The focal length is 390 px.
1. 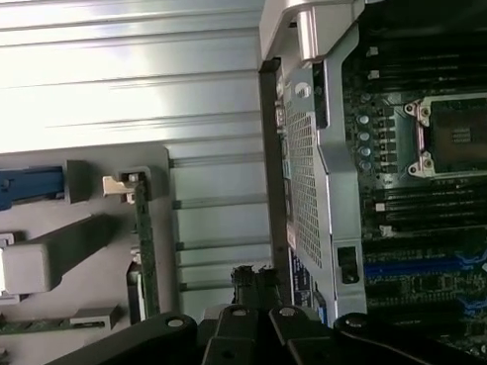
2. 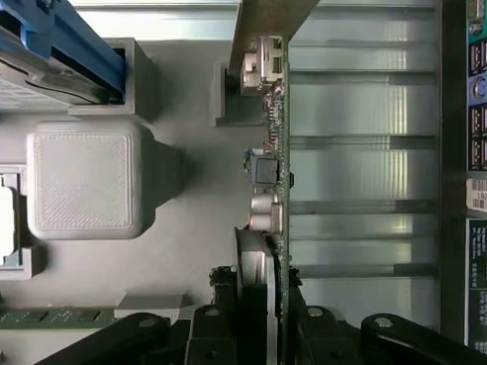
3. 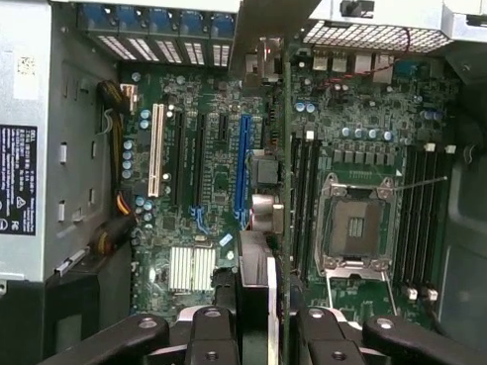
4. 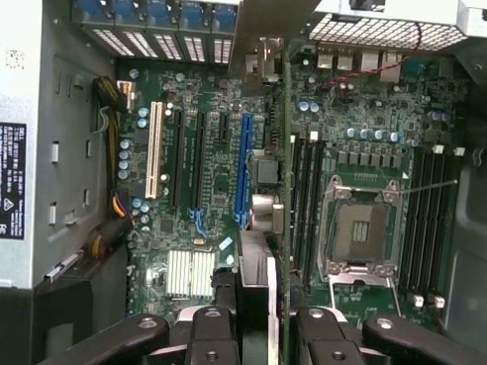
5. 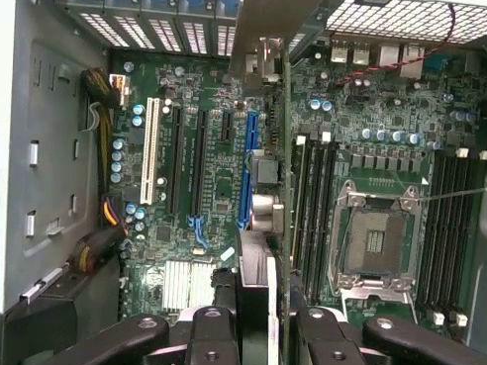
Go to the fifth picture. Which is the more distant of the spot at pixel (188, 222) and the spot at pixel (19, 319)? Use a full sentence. Between the spot at pixel (188, 222) and the spot at pixel (19, 319), the one lying at greater depth is the spot at pixel (188, 222).
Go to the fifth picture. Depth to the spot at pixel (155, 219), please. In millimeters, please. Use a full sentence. The spot at pixel (155, 219) lies at roughly 329 millimetres from the camera.
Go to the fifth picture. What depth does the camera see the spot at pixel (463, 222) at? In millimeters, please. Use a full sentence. In camera coordinates, the spot at pixel (463, 222) has a depth of 343 millimetres.
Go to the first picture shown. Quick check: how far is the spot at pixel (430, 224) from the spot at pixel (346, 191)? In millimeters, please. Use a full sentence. The actual distance between the spot at pixel (430, 224) and the spot at pixel (346, 191) is close to 197 millimetres.
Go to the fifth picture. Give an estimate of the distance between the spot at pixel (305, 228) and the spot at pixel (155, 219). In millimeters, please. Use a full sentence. Measured in 3D, the distance from the spot at pixel (305, 228) to the spot at pixel (155, 219) is 127 millimetres.
